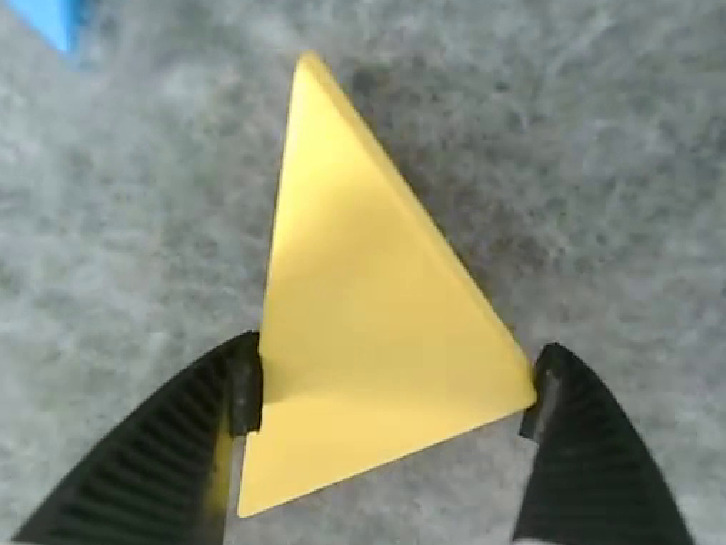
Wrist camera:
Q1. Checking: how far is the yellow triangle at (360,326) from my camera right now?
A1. 115 millimetres

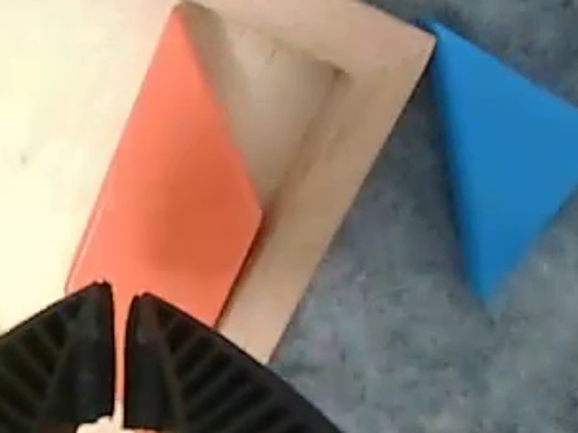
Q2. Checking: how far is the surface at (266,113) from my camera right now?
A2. 142 millimetres

